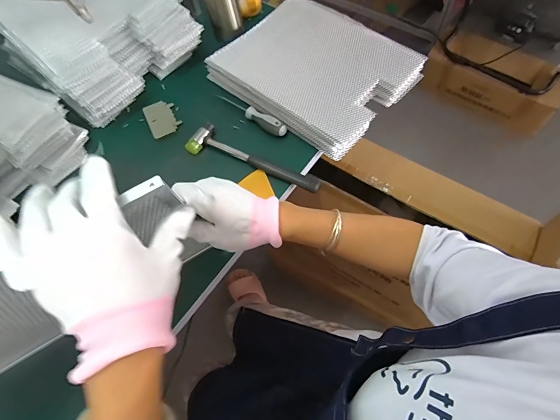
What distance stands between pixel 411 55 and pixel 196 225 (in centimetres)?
51.5

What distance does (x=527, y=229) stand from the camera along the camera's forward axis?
623 mm

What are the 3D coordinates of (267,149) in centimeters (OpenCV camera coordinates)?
(-2.0, -11.0, 59.3)

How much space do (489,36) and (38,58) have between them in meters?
1.552

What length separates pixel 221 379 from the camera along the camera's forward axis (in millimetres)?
630

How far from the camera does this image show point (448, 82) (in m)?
1.434

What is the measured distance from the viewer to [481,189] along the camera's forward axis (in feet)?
6.538

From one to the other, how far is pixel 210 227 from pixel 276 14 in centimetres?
55.1

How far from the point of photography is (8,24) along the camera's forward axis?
2.010 ft

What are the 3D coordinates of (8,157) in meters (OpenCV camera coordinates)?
(-0.426, -0.082, 0.545)

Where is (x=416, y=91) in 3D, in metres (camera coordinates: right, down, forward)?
(0.702, -0.605, 1.603)

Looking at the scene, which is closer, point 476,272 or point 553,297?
point 553,297

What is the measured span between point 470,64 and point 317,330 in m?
1.383

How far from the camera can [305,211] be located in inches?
15.07

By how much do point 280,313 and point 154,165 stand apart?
14.82 inches

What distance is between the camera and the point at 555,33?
120.1 centimetres

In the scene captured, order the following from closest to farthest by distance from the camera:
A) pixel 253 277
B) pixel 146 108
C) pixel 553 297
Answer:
pixel 553 297
pixel 146 108
pixel 253 277

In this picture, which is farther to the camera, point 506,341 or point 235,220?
point 235,220

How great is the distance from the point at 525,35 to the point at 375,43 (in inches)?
36.23

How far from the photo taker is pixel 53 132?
22.35 inches

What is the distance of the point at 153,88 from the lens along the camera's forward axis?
2.228 ft

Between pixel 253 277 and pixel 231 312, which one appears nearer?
pixel 231 312

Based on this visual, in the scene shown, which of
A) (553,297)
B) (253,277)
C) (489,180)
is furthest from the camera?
(489,180)
